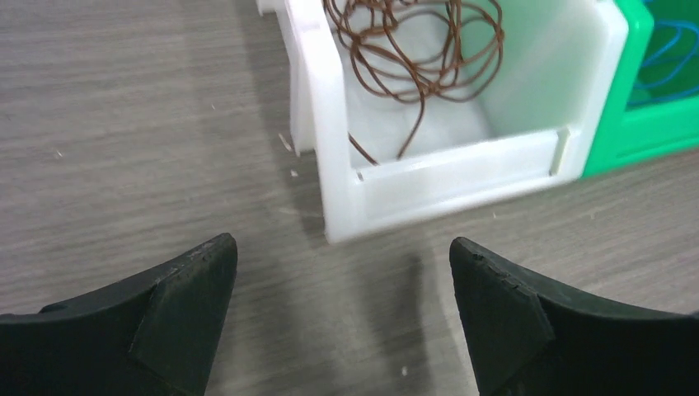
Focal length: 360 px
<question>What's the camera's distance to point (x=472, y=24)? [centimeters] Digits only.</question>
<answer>19.0</answer>
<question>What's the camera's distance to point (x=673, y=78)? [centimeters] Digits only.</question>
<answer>21.2</answer>
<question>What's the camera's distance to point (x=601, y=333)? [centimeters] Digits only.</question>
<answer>6.0</answer>
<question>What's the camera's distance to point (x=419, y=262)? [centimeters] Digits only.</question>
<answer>16.8</answer>
